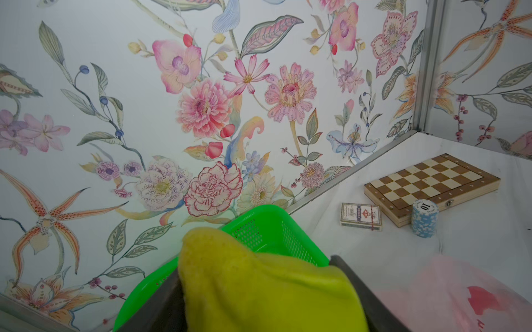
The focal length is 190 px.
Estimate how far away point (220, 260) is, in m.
0.071
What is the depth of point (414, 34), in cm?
55.7
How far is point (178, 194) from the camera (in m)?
0.445
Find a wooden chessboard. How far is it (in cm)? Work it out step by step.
Pixel: (446, 181)
Edge pixels: (380, 206), (478, 168)
Size in the image = √((478 - 380)² + (206 - 168)²) = 105 px
Physical size ≈ 24.7 cm
Depth = focal length · physical size / size in the image = 190 · 24.7 / 105 = 44.7 cm
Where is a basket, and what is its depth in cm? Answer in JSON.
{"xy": [266, 230], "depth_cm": 46.3}
